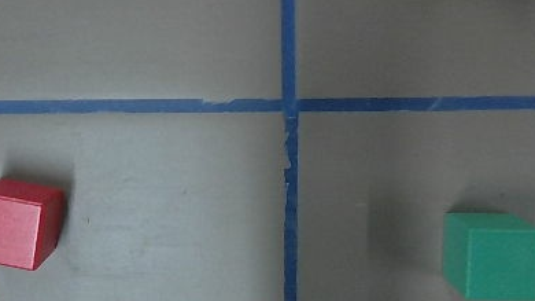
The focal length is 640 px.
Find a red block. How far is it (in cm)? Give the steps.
Position in the image: (17, 221)
Edge pixels: (7, 266), (23, 182)
Size in the image = √((23 − 7)² + (266 − 182)²) = 86 px
True size ≈ 6.2 cm
Distance = focal length × true size ÷ size in the image = 640 × 6.2 ÷ 86 = 46.1 cm
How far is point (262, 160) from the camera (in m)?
0.47
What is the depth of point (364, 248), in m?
0.47
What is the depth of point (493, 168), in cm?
46.0
